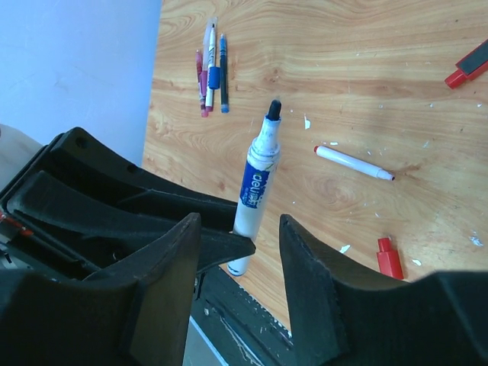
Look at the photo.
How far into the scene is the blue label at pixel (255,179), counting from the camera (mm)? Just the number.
137
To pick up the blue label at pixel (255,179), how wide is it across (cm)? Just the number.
1.1
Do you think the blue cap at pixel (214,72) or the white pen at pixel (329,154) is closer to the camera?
white pen
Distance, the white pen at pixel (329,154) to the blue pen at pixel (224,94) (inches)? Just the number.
8.1
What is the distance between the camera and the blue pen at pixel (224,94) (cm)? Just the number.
42.8
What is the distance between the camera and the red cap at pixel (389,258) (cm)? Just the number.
23.3
